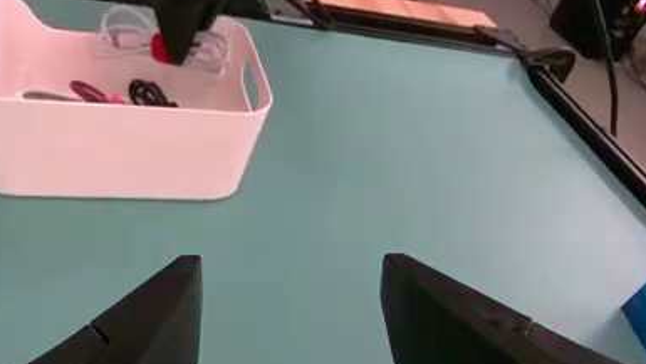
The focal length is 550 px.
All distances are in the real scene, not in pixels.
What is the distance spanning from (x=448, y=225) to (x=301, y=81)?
0.660 feet

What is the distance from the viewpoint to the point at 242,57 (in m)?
0.412

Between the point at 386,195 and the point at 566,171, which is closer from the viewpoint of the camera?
the point at 386,195

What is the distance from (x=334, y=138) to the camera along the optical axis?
48.0 centimetres

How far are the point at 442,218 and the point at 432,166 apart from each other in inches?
2.55

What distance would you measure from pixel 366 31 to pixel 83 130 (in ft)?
1.379

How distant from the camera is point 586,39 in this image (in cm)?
320.1

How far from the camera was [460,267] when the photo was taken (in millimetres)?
403

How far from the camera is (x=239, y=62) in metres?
0.413

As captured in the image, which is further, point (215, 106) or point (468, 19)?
point (468, 19)

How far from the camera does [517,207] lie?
1.572ft

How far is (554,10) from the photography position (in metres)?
3.393

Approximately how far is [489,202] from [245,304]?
24.3cm

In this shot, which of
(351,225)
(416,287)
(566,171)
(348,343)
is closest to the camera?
(416,287)

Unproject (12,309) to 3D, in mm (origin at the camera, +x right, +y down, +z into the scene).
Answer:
(-168, 69, 274)

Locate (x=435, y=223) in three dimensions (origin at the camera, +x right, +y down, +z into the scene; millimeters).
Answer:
(85, 32, 433)

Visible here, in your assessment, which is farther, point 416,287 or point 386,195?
point 386,195

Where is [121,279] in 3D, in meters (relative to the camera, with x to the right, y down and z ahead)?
(-0.120, 0.058, 0.311)

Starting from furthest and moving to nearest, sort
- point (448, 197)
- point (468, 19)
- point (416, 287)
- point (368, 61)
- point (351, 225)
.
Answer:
point (468, 19) → point (368, 61) → point (448, 197) → point (351, 225) → point (416, 287)

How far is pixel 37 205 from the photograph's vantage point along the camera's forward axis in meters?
0.332

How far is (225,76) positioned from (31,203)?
176 millimetres

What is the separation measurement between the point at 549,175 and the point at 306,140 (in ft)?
0.767

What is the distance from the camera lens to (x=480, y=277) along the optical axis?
402 millimetres
